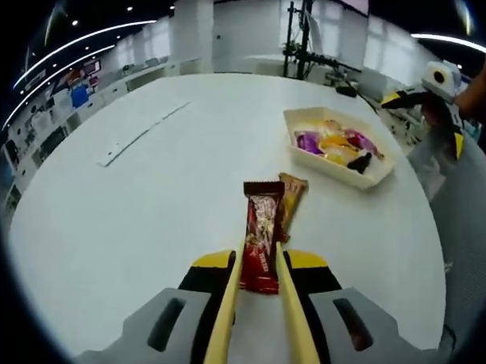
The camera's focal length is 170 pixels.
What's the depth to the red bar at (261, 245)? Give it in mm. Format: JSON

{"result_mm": 128}

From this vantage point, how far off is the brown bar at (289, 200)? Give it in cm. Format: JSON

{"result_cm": 16.8}

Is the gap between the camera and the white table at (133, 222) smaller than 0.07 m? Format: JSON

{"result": false}

